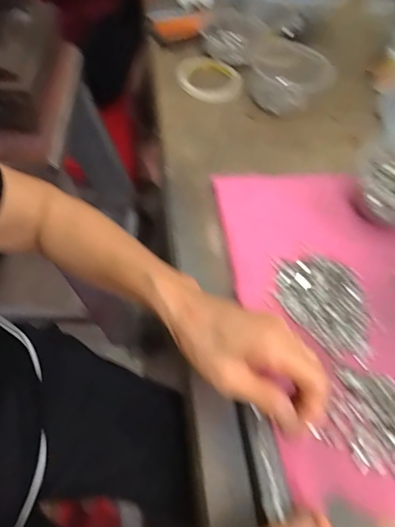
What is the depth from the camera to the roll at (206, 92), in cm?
59.1
